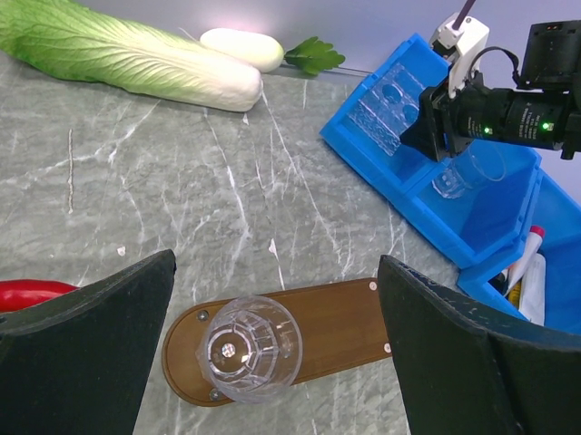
Input: Tell me which of point (477, 178) and the tray @ (340, 322) sits nearer to the lens.
Output: the tray @ (340, 322)
Input: Can you see whether point (78, 120) or the red vegetable @ (27, 294) is farther from the camera?
Output: point (78, 120)
Input: Is it point (120, 60) or point (397, 22) that's closer to the camera?
Output: point (120, 60)
Input: Point (310, 229) or point (480, 382): which one is farther away from the camera?
Output: point (310, 229)
Input: Work out how far the tray @ (340, 322) is from the red vegetable @ (27, 294). Report lengths in millimetres.
Output: 313 millimeters
Input: Estimate the camera's range to point (554, 130). Report lengths in millimetres.
Output: 348 millimeters
